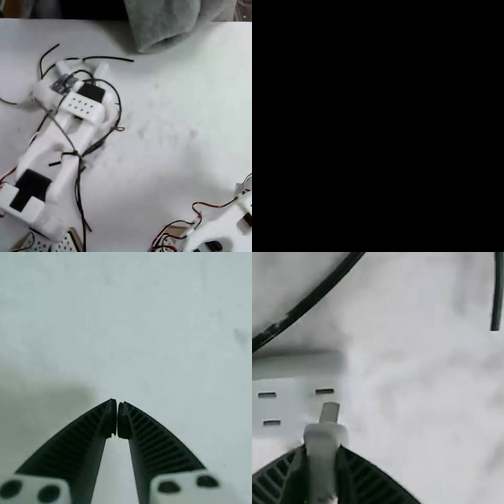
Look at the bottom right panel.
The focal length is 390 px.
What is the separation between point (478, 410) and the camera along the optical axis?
187 mm

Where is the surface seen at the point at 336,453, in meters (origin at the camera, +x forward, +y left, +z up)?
(0.125, 0.013, -0.024)

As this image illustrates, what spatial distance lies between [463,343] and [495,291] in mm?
24

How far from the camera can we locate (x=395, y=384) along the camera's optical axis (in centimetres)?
17.7

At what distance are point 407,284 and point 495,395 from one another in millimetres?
66

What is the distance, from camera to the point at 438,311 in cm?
16.7

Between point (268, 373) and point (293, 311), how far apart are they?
28 mm

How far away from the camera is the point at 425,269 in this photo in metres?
0.161

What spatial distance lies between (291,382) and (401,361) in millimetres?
48

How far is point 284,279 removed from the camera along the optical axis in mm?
154

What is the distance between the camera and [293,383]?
6.43 inches

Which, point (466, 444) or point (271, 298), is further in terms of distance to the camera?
point (466, 444)

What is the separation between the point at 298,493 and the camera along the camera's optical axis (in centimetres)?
11.3

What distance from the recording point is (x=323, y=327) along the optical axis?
16.4cm

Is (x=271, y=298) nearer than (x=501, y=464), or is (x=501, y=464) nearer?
(x=271, y=298)

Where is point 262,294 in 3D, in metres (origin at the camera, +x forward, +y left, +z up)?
(0.155, 0.046, 0.033)

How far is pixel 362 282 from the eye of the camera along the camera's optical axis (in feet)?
0.521

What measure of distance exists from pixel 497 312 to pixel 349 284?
60 mm

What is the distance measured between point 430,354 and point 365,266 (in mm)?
47

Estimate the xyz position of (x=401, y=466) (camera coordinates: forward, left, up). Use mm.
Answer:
(193, -11, -43)

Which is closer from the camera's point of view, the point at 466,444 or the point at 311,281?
the point at 311,281
